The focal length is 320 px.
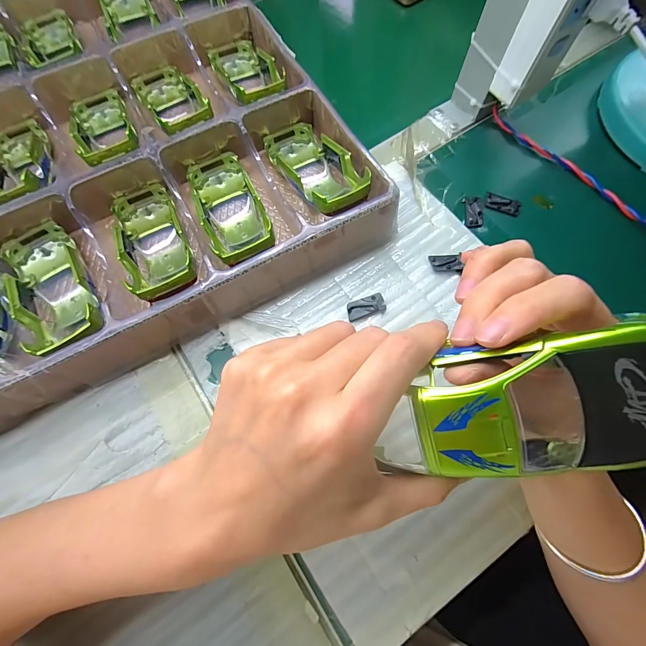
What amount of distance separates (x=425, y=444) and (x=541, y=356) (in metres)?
0.05

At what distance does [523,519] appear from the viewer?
225 mm

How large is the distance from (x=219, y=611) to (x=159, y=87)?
0.50 metres

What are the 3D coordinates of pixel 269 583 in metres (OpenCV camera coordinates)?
(-0.036, 0.178, 0.218)

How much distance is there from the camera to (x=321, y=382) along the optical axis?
111 mm

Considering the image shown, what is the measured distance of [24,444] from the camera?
250 millimetres

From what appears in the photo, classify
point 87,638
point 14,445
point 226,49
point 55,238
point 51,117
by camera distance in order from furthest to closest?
point 226,49 → point 51,117 → point 55,238 → point 14,445 → point 87,638

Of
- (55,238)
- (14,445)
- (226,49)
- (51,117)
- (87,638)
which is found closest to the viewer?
(87,638)

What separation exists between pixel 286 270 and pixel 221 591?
0.23 metres

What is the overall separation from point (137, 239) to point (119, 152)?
3.04 inches

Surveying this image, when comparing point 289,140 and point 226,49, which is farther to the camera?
point 226,49

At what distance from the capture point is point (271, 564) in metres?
0.22

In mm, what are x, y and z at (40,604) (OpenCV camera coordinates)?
(-130, 129, 147)

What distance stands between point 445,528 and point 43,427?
1.030ft

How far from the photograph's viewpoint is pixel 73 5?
37.7 centimetres

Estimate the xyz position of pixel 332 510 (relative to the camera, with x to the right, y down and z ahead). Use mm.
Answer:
(3, 67, 115)

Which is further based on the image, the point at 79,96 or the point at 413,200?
the point at 79,96

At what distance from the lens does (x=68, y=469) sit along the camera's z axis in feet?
0.79

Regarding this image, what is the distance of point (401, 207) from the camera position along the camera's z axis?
1.028ft

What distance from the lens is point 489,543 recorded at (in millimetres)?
224

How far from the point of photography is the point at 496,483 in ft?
0.76

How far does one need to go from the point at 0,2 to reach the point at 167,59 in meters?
0.19

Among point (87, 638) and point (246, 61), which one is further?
point (246, 61)
